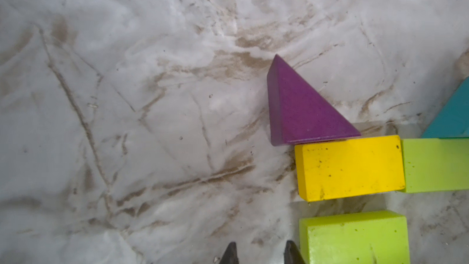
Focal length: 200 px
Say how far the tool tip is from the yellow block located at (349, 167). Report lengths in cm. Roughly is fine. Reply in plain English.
6 centimetres, roughly.
